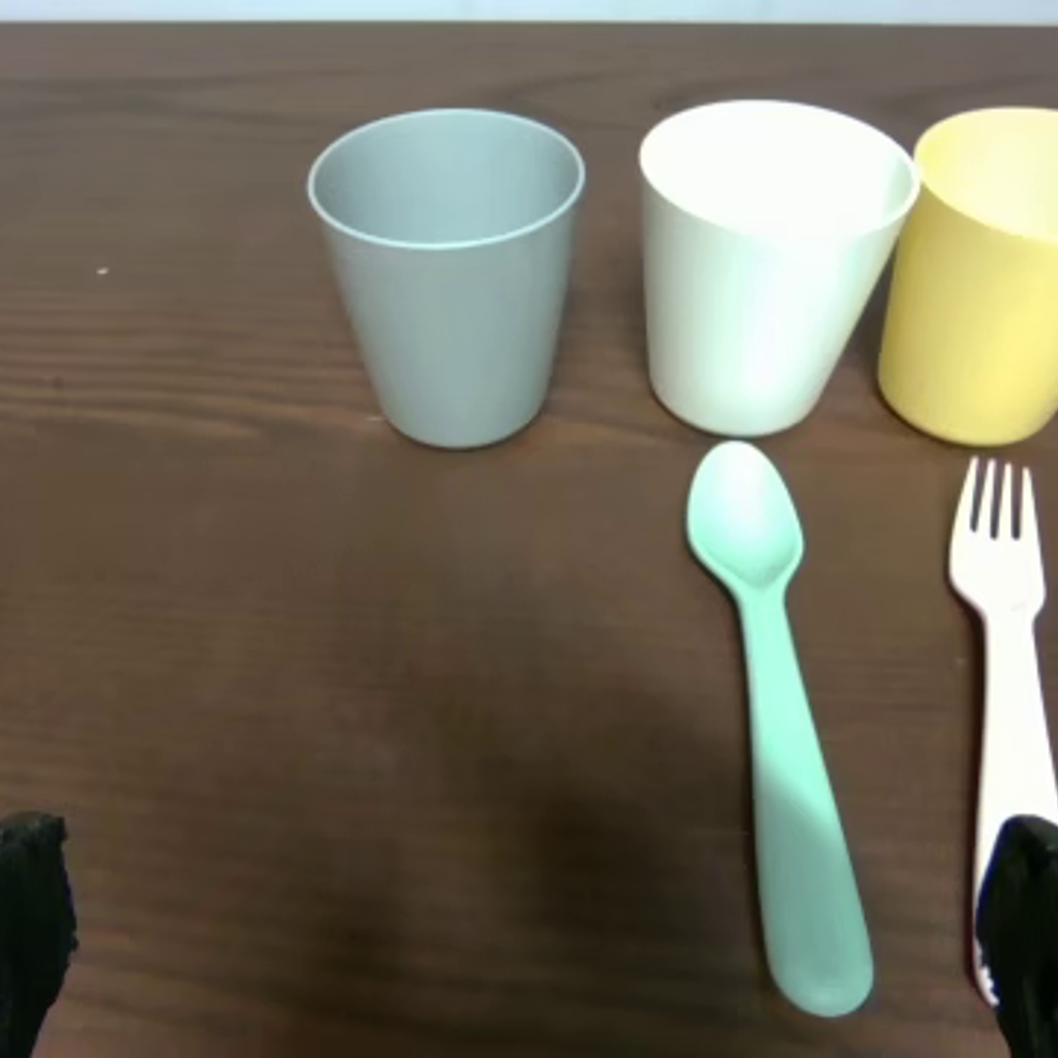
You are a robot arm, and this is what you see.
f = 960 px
[request] Would the grey cup near (445, 271) make it through a 30 mm-wide passage? Return a boolean.
[reply] false
[request] Give me the depth of the green spoon.
[reply] 234 mm
[request] Find a white fork and give the pixel.
[reply] (1003, 692)
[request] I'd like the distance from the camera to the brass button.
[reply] I can't see the brass button here.
